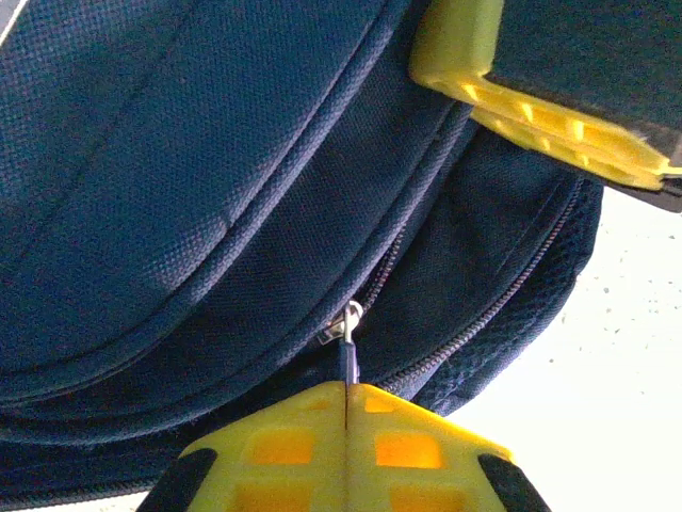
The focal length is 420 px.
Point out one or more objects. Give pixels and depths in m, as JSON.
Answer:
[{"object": "student bag", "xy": [193, 192], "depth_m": 0.082}]

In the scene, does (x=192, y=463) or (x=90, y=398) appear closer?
(x=192, y=463)

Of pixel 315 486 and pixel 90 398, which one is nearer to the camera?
pixel 315 486

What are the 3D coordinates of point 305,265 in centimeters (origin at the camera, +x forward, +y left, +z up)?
(10.4, 0.9, -0.2)

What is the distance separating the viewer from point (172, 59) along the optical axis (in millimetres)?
79

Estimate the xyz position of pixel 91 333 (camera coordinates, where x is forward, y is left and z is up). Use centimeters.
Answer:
(8.5, 5.1, -1.6)

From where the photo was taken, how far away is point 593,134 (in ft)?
0.239

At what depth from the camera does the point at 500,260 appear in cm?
13.0

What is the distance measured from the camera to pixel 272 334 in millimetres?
103

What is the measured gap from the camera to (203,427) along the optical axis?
0.106 metres

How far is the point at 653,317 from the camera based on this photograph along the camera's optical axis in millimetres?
212

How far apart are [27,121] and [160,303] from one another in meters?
0.041

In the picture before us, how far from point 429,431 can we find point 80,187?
3.14 inches

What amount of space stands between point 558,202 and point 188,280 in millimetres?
109

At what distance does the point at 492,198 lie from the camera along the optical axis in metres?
0.132

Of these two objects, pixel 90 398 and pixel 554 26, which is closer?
pixel 554 26

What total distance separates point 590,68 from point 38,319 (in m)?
0.109

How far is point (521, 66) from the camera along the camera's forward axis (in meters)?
0.069
